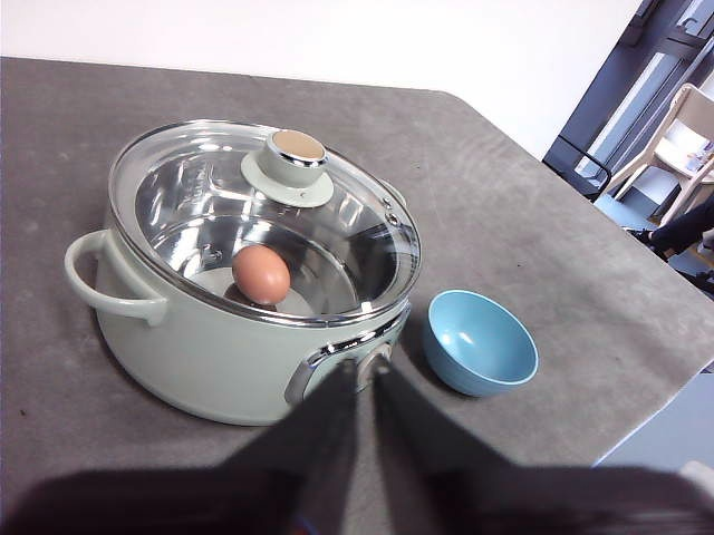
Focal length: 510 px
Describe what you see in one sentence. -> A pale pot with a glass lid and an egg visible inside sits on a dark grey table beside a small blue bowl, with a chair in the background and a blurry dark shape in the foreground.
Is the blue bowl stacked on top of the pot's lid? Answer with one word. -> No
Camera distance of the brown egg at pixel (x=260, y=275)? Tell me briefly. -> From the viewpoint of this photo, the brown egg at pixel (x=260, y=275) is 0.406 m away.
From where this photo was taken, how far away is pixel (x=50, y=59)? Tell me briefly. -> The z-distance from the camera to pixel (x=50, y=59) is 0.700 m.
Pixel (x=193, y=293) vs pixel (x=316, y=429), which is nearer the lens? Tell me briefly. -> Looking at pixel (x=193, y=293) and pixel (x=316, y=429), the camera sits closer to pixel (x=316, y=429).
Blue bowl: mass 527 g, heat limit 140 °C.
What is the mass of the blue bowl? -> The blue bowl has a mass of 527 g.
